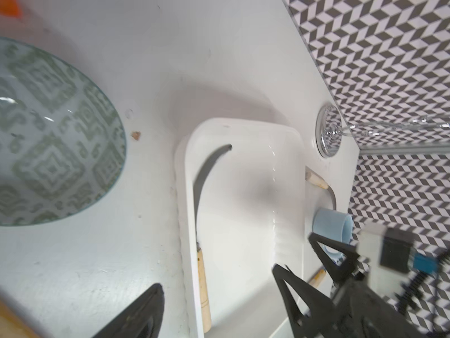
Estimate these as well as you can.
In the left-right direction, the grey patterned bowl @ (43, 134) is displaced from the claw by 183 mm left.
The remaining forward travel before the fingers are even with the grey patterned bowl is 107 mm.
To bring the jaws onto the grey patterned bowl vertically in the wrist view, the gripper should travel 46 mm up.
